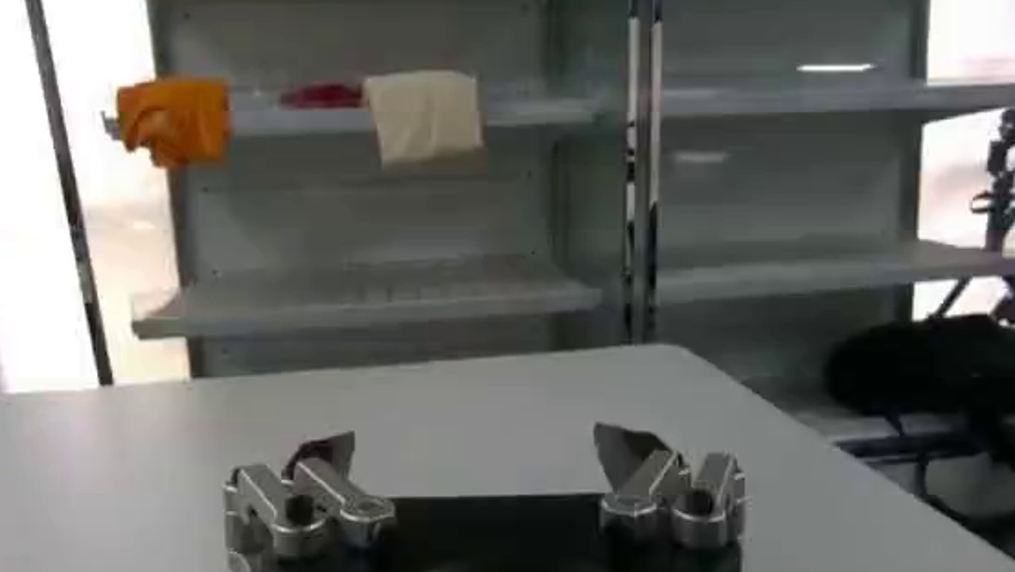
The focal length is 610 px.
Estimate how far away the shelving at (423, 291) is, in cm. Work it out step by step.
True size ≈ 87.2 cm
Edge pixels: (146, 309), (576, 282)
Size in pixels = √((576 - 146)² + (309 - 282)²) = 431 px
Distance = focal length × true size / size in pixels = 610 × 87.2 / 431 = 123.4 cm
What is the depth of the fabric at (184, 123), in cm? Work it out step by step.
True size ≈ 19.1 cm
Edge pixels: (118, 123), (228, 123)
Size in pixels = 228 - 118 = 110 px
Distance = focal length × true size / size in pixels = 610 × 19.1 / 110 = 105.9 cm
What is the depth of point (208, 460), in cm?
45.4
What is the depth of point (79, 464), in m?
0.454
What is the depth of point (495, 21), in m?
1.461
